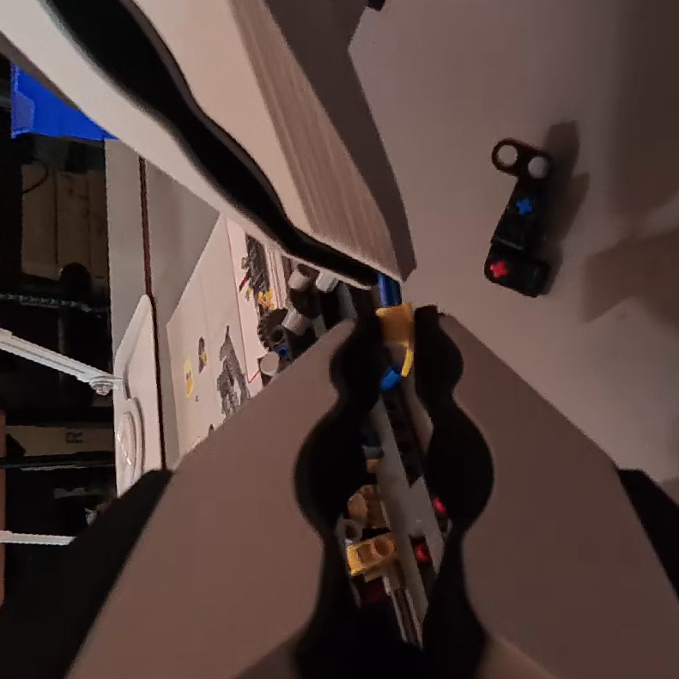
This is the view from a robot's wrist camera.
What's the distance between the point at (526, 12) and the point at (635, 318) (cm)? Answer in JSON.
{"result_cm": 9.2}
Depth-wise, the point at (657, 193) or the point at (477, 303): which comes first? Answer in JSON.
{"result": "point at (657, 193)"}
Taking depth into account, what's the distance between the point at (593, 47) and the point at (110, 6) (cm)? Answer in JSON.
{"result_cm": 10.5}
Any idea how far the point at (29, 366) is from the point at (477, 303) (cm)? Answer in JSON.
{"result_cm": 228.7}
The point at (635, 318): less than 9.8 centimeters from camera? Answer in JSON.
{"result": false}
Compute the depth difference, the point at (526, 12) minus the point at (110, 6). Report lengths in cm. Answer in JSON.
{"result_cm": 6.0}
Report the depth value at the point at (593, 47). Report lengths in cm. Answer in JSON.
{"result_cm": 16.4}
